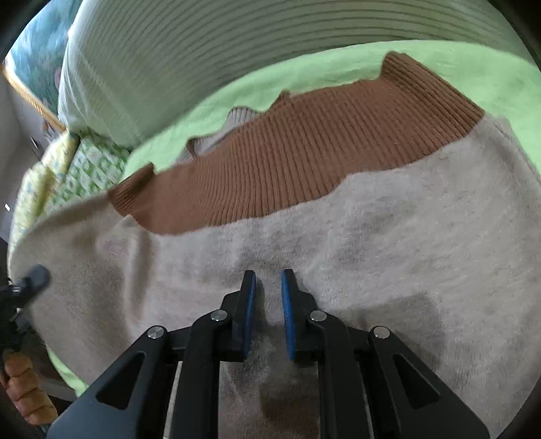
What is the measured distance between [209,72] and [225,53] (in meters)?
0.039

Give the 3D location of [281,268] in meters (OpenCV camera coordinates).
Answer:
(0.008, 0.023, 0.119)

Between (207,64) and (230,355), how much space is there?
303mm

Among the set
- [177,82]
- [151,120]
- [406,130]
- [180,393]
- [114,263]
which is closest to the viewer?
[180,393]

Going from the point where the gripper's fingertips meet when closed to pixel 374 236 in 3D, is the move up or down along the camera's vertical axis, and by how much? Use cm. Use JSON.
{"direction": "up", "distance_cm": 3.2}

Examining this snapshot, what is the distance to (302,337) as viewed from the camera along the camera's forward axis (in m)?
0.072

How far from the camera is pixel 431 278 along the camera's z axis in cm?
7.8

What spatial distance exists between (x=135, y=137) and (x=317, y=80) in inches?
16.08

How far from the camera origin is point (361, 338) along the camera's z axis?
0.069 metres

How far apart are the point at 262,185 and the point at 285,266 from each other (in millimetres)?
67

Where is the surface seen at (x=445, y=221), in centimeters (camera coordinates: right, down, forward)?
(9.7, -0.4, 8.5)

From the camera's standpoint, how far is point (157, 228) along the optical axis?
0.649 feet

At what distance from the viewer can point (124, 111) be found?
11.67 inches

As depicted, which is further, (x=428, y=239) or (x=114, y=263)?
(x=114, y=263)

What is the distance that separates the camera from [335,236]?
11.0 centimetres

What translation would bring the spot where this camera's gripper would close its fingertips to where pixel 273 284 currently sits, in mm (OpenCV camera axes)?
(2, -5, -13)

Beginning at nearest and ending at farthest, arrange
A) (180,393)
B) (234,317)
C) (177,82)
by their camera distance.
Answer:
1. (180,393)
2. (234,317)
3. (177,82)

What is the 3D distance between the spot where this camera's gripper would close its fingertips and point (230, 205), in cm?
7.0

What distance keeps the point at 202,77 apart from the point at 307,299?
0.976ft

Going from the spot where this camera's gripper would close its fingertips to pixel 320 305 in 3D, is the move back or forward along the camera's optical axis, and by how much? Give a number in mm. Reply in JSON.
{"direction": "back", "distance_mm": 30}

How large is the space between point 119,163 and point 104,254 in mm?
372

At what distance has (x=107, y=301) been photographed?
0.152 m

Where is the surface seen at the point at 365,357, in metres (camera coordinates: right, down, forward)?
(0.037, 0.050, 0.064)

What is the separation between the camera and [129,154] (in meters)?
0.432

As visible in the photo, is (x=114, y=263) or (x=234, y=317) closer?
(x=234, y=317)

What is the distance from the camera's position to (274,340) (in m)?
0.105

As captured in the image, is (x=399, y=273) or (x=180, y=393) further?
(x=399, y=273)
